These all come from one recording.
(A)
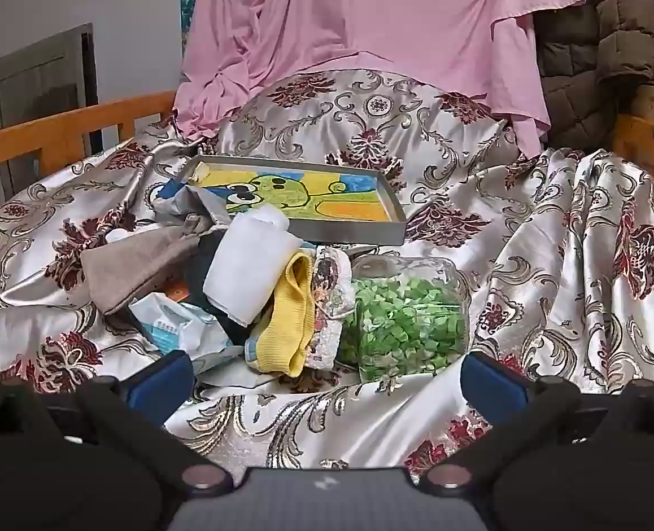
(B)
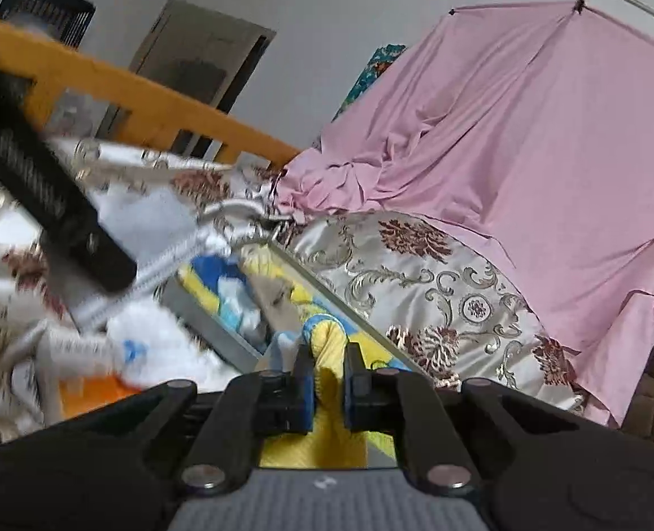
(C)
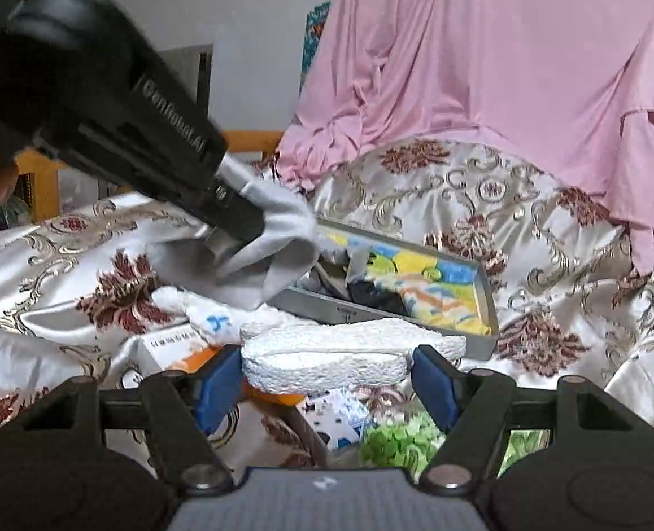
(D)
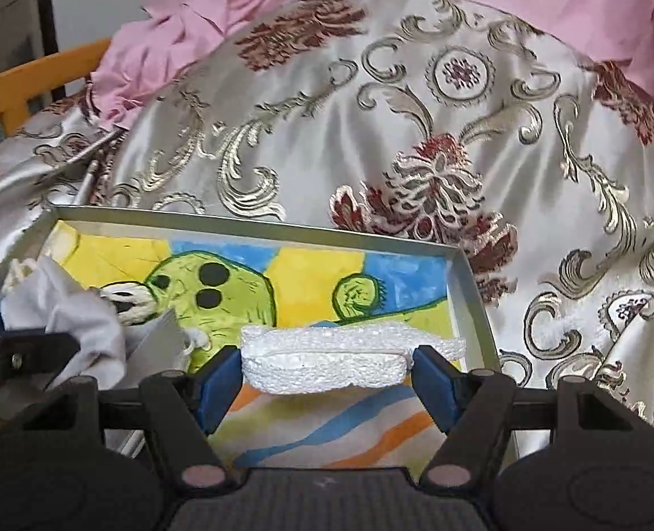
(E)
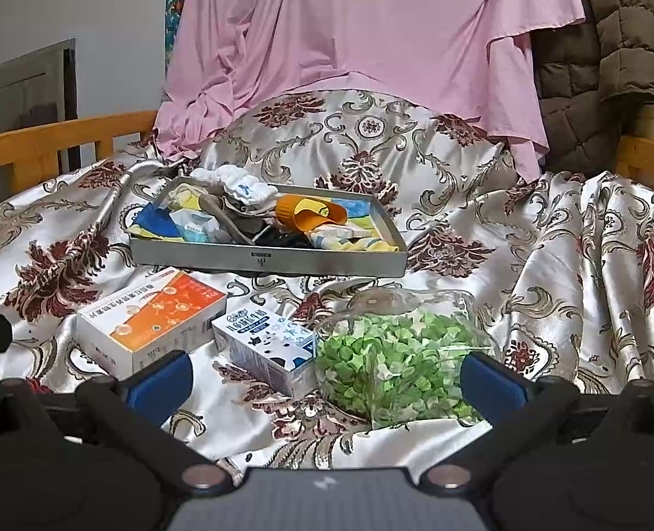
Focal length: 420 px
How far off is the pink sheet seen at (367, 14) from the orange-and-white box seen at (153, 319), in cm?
105.0 centimeters.

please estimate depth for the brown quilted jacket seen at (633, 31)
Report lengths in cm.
49.7 centimeters.

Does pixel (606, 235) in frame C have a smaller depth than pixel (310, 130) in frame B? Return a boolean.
True

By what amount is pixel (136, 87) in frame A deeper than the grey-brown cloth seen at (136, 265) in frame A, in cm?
104.1 centimeters.

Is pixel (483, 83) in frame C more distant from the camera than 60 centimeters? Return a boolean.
True

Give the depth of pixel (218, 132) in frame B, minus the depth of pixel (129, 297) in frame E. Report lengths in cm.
44.0 centimeters.

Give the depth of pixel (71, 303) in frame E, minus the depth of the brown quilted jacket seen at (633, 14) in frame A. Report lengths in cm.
-11.5 centimeters.

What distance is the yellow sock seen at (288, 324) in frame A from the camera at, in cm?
32.2 centimeters.

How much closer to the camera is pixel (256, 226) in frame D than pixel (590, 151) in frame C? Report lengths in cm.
56.4 centimeters.

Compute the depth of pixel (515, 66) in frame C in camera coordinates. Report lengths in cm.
94.8 centimeters.

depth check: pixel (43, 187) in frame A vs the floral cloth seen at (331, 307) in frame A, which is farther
Pixel (43, 187) in frame A.

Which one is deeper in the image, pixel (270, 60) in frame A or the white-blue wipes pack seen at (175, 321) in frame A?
Pixel (270, 60) in frame A.

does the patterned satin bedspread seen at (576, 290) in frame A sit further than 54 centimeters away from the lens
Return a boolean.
False

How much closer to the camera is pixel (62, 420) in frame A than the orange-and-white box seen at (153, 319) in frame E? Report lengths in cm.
24.8 centimeters.

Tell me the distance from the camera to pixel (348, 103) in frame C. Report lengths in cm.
121.2 centimeters.

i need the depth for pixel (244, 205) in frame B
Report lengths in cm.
62.2 centimeters.

